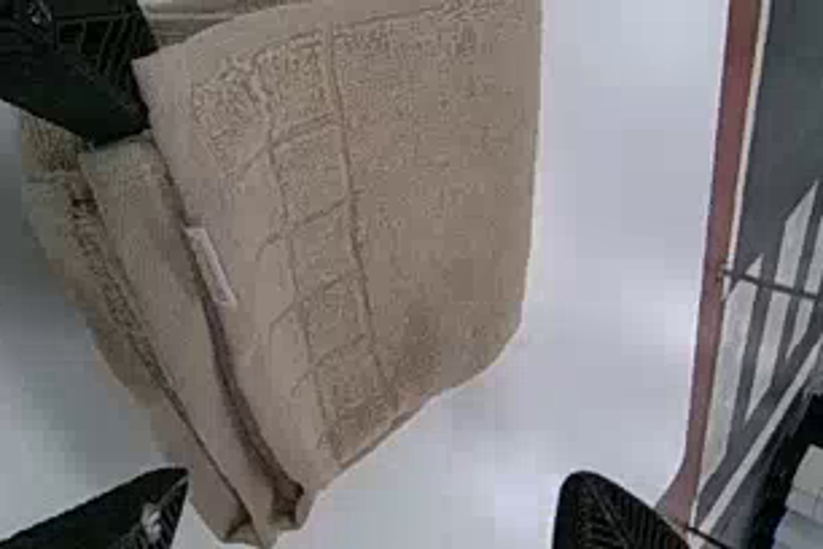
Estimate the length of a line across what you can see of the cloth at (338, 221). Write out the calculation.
Physical size ~ 20.1 cm
Opposite edges: (108, 361), (536, 102)
Apparent size = sqrt((536 - 108)**2 + (361 - 102)**2) = 500 px
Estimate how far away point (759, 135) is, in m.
2.990
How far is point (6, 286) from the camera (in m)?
0.175
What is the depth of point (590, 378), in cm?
51.0
